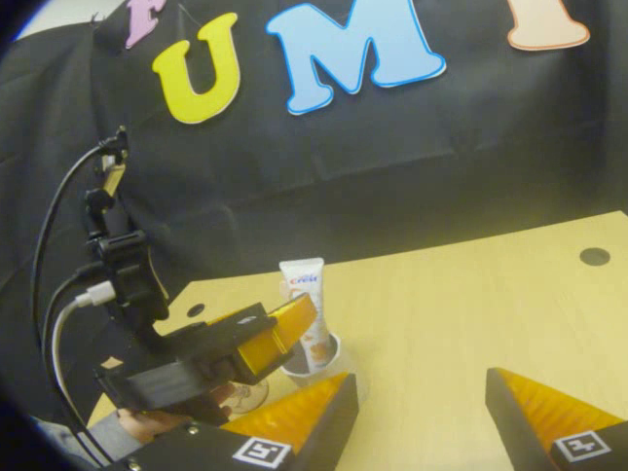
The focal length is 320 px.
Give me the range from the camera to the spot at pixel (186, 252). I need it in cm. Leave out the unit. Answer: 102
Estimate how far from the lens the spot at pixel (619, 282) is. I need it in cm. Leave out the unit. Answer: 28
Say the depth of the spot at pixel (403, 227). I need it in cm. Leave out the unit. Answer: 69
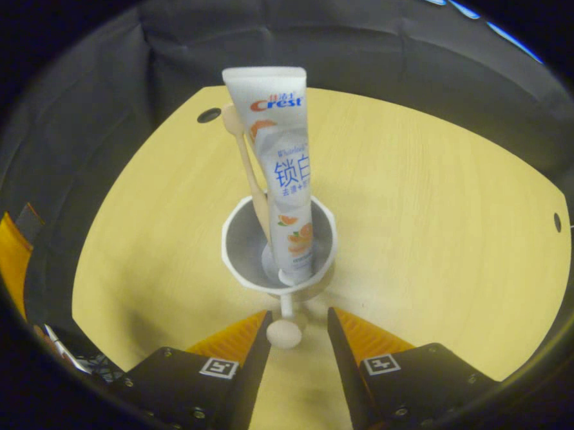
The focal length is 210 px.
Give me the range from the camera to the spot at pixel (186, 259). I need it in cm. Leave out the unit. Answer: 30
Estimate how far from the lens the spot at pixel (390, 356) is. I need it in cm. Leave out the unit. Answer: 6
Say the depth of the spot at pixel (346, 94). I need it in cm. Leave out the unit. Answer: 43
